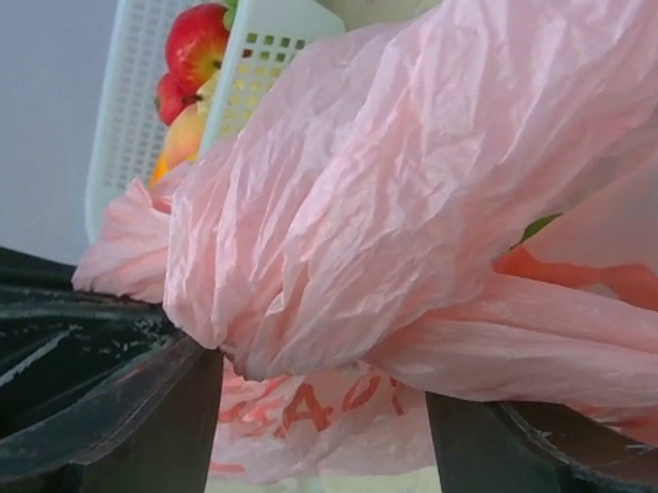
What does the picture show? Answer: A gripper is at a crumpled pink plastic bag with red lettering, next to a white perforated basket holding red and orange-yellow fruit.
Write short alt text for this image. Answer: Close-up of a pink plastic bag beside a white basket of fruit.
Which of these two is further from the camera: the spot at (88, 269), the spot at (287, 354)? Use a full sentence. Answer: From the camera's viewpoint, the farther of the spot at (88, 269) and the spot at (287, 354) is the spot at (88, 269).
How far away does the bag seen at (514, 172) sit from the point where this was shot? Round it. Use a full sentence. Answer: In this image, the depth of the bag seen at (514, 172) is roughly 4 inches.
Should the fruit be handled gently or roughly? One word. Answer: Gently
